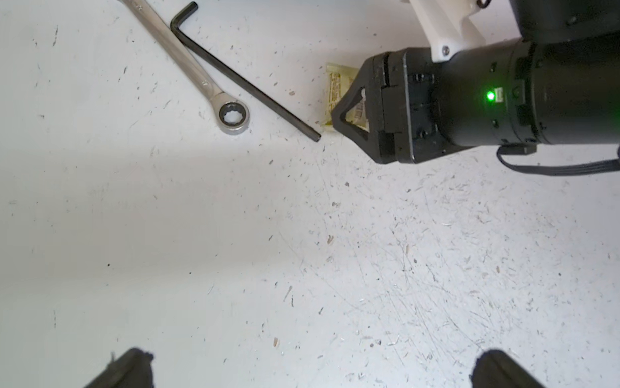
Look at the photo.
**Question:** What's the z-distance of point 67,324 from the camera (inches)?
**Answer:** 10.7 in.

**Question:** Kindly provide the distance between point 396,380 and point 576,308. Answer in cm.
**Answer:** 19.8 cm.

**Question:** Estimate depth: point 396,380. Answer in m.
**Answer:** 0.292 m.

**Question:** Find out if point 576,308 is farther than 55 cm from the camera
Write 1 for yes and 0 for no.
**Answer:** 0

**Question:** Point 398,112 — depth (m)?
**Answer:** 0.209 m.

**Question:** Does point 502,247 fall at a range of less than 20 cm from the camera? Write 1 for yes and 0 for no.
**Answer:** 0

